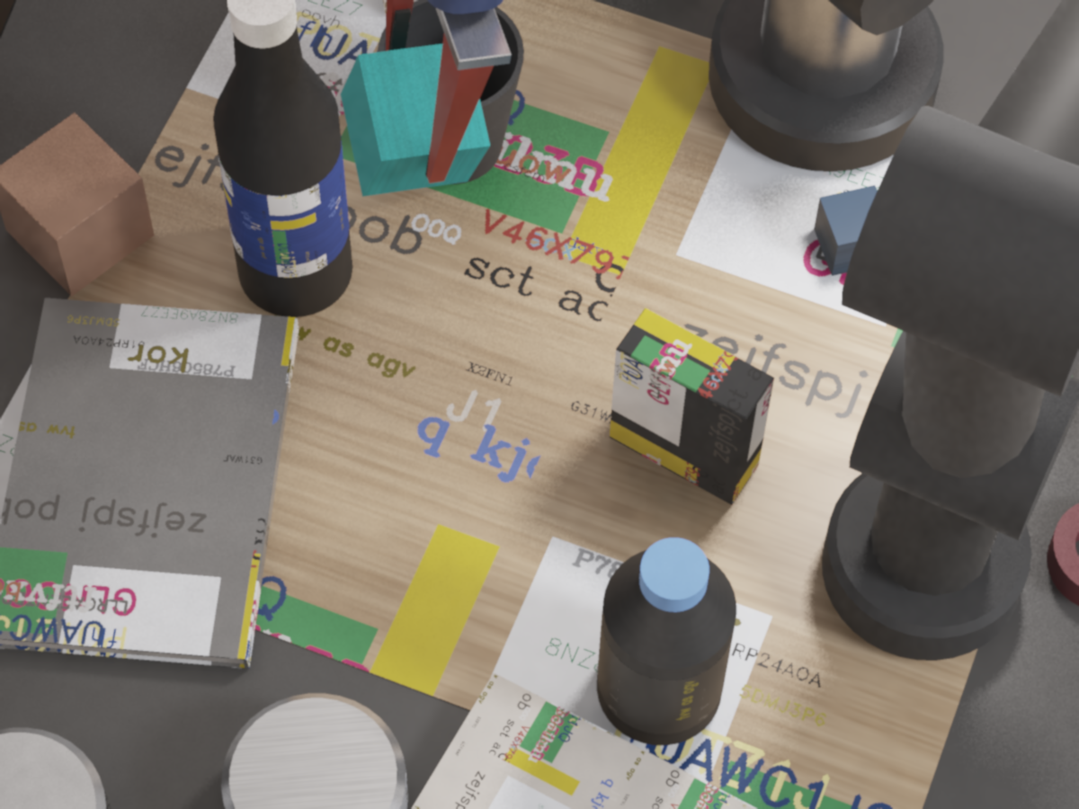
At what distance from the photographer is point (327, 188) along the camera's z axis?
51.89 inches

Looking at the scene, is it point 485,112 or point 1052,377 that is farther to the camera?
point 485,112

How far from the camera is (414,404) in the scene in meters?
1.381

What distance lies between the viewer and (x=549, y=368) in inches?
54.80

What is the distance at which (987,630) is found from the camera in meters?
1.299

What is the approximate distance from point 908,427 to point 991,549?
161 millimetres

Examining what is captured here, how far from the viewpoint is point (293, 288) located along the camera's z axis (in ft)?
4.524

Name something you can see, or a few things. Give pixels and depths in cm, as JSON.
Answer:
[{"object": "box", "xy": [689, 405], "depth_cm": 129.7}, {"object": "bottle", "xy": [664, 643], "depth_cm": 120.6}]

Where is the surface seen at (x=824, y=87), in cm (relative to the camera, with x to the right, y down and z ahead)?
(14.9, -16.6, 142.5)

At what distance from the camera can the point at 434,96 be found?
45.60 inches

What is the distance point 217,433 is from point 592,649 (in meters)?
0.218

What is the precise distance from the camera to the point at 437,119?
3.680ft

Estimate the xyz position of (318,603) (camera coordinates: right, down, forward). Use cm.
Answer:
(-10.8, 9.7, 132.7)

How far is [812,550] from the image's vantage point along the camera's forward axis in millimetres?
1344

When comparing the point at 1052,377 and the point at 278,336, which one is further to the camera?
the point at 278,336

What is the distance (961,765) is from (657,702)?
0.515ft

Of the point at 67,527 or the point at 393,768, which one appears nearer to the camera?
the point at 393,768

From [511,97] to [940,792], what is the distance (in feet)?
1.348
